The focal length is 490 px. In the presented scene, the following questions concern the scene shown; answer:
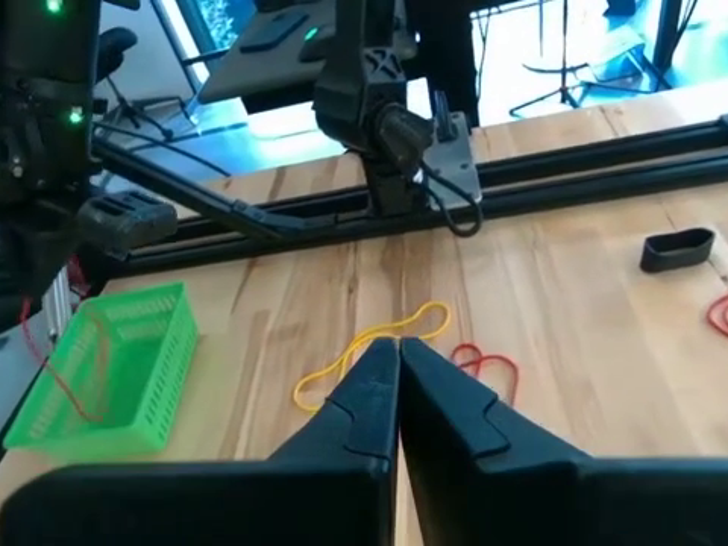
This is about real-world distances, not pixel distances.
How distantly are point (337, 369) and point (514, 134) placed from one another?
1.224 ft

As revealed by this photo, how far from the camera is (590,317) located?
384 millimetres

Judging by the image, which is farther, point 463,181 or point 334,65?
point 463,181

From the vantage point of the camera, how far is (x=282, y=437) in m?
0.372

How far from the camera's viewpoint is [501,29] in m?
2.946

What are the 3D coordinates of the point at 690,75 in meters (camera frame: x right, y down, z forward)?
(1.504, -0.912, 2.274)

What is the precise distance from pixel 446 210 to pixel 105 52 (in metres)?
3.036

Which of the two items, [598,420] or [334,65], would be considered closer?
[598,420]

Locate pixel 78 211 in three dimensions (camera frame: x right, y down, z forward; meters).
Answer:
(-0.172, -0.037, 0.290)

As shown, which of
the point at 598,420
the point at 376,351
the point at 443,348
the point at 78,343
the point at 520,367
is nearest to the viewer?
the point at 376,351

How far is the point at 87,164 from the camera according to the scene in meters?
0.301

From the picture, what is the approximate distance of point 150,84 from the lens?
10.622ft

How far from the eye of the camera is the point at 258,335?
45.6 centimetres

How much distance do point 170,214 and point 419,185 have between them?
26.1 cm

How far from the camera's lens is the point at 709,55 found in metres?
2.363

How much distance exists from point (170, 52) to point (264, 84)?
111.87 inches

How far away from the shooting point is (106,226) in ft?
0.908
